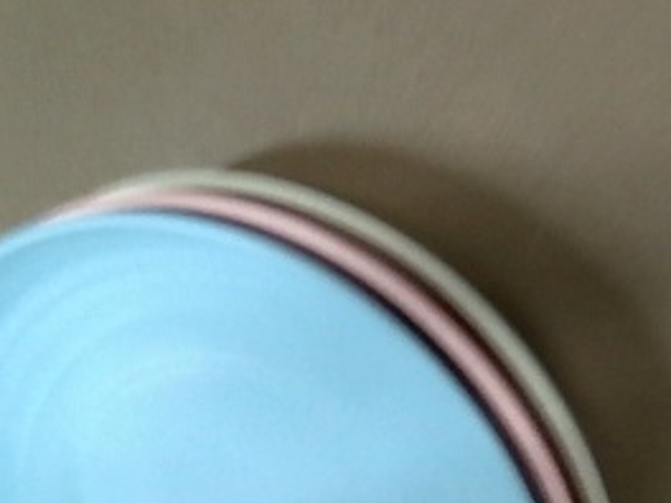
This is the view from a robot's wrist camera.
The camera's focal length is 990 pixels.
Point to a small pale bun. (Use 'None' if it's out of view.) None
Point to a pink plate. (Use 'None' if it's out of view.) 550,494
How far does the spot at 651,430 lie from the point of view of this shot? A rough figure will do. Write numbers in words. two hundred fourteen millimetres
